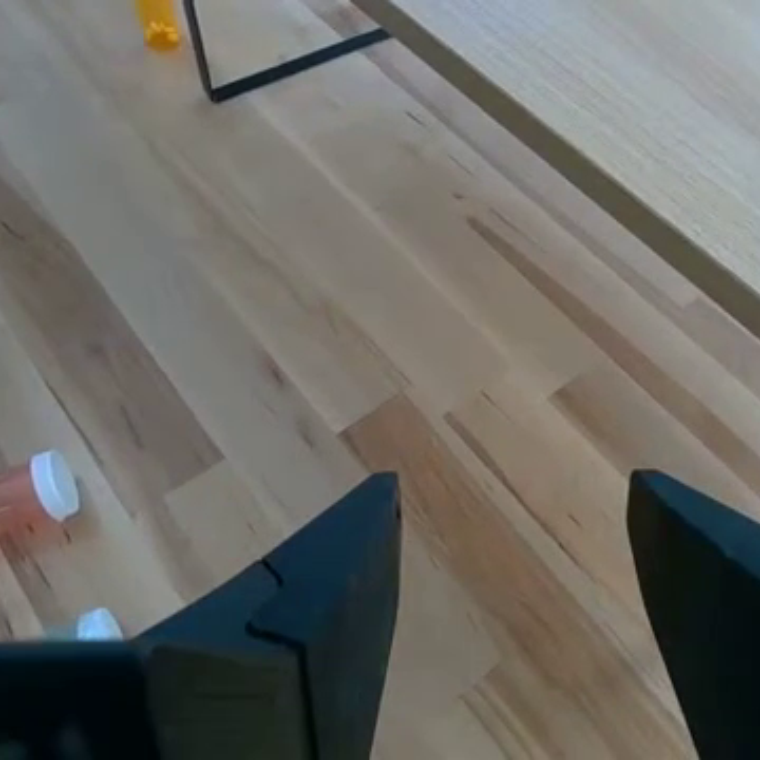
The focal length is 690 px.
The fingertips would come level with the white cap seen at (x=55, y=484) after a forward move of 130 millimetres.
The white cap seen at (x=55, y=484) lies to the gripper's left.
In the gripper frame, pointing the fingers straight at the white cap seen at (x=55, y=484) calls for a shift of 164 millimetres to the left and 71 millimetres down.
